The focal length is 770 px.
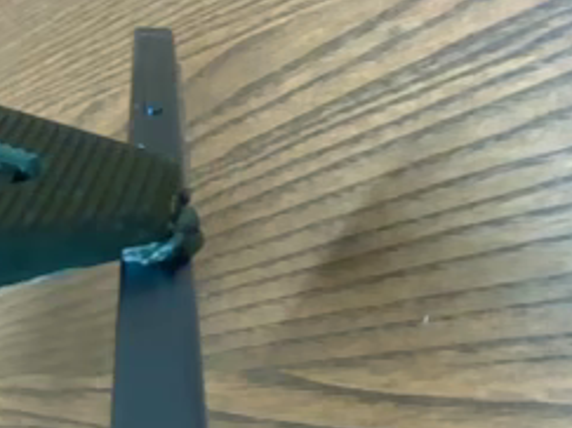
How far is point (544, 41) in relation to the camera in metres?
0.215

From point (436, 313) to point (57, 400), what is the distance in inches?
6.47

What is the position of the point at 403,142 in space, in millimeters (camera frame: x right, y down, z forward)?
(33, -20, 231)

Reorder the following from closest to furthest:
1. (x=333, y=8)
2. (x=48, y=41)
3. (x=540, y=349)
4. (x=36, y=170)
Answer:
1. (x=36, y=170)
2. (x=540, y=349)
3. (x=333, y=8)
4. (x=48, y=41)

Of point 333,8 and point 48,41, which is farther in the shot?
point 48,41

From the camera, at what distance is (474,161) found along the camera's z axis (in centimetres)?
21.7

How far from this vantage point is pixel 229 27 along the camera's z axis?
290mm

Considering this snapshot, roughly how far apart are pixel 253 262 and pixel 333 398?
2.15 inches

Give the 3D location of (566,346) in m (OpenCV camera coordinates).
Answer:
(0.065, 0.032, 0.189)

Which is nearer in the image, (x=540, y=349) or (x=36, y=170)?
(x=36, y=170)

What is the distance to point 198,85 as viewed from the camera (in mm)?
292

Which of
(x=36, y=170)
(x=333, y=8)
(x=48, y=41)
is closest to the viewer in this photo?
(x=36, y=170)

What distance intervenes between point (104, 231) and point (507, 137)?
0.158m

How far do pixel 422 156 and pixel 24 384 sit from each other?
19.3cm

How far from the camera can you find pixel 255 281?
9.89 inches

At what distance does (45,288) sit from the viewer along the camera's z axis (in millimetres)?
320

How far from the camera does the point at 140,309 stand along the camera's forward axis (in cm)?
7.8

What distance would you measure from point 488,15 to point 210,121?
102mm

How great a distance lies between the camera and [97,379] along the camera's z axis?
284 mm

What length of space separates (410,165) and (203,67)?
0.102 meters

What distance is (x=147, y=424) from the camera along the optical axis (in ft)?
0.220

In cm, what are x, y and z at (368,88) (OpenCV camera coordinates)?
(2.4, -3.8, 24.4)
